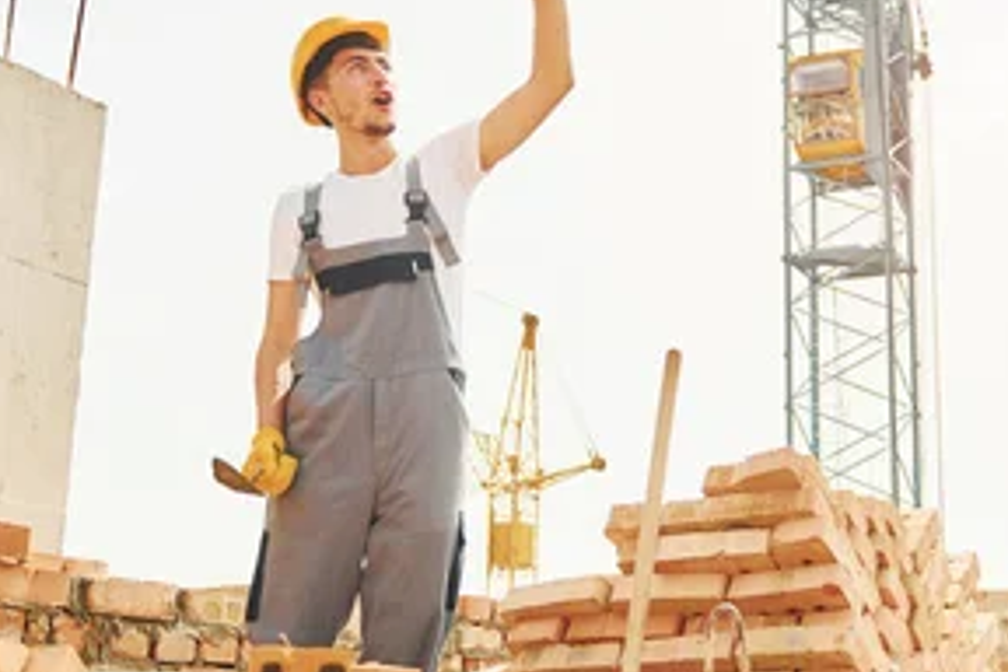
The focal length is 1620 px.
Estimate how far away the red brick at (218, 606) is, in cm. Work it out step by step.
Endpoints: (180, 603), (246, 606)
Real size ≈ 18.2 cm
Size in the image = √((246 − 180)² + (606 − 603)²) = 66 px
Depth = focal length × real size / size in the image = 1620 × 18.2 / 66 = 446.7 cm
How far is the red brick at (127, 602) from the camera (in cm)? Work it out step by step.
Endpoints: (86, 594), (178, 605)
Real size ≈ 24.3 cm
Size in the image = √((178 − 86)² + (605 − 594)²) = 93 px
Depth = focal length × real size / size in the image = 1620 × 24.3 / 93 = 423.3 cm
